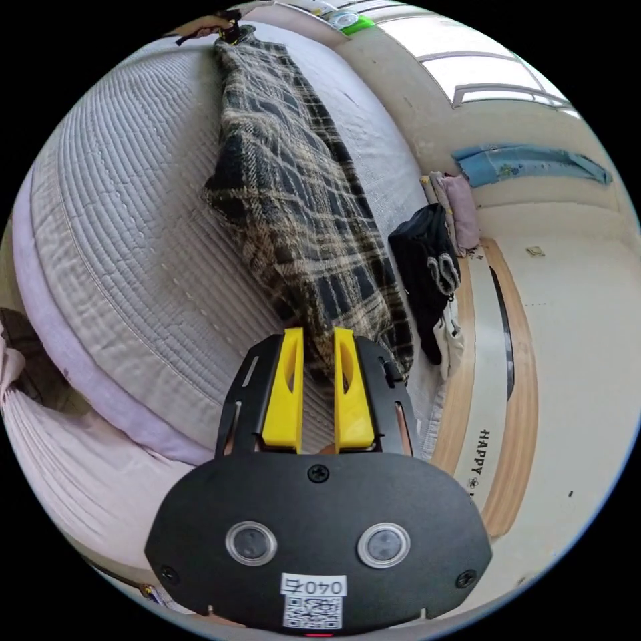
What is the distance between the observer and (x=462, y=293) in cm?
92.2

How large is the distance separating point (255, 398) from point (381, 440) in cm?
5.2

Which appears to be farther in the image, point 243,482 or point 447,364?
point 447,364

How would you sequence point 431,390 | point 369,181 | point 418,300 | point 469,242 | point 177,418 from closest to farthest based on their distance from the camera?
point 177,418
point 369,181
point 418,300
point 431,390
point 469,242

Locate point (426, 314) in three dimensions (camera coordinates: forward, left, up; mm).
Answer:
(488, -304, 36)

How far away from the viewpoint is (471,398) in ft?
1.88

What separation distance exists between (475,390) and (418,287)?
0.55 metres

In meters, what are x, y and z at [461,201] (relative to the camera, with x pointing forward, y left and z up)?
(0.888, -0.972, 0.868)

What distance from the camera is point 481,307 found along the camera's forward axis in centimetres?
81.5

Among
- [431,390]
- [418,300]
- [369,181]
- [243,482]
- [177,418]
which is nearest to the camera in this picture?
[243,482]

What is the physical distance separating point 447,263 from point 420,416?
1.647ft

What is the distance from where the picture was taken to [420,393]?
559 millimetres

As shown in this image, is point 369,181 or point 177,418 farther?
point 369,181

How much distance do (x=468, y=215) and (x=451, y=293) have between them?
1126 millimetres

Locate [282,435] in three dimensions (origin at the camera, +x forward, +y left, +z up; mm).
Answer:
(60, 14, -39)

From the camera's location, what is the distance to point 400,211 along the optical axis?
497 millimetres

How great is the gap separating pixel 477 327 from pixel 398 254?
72.7cm

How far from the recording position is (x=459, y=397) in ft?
1.96

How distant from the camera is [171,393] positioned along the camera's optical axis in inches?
4.39

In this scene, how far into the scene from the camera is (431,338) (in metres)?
0.55

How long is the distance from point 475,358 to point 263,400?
0.94 meters

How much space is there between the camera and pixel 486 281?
0.90 m

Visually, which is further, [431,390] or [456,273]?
[431,390]
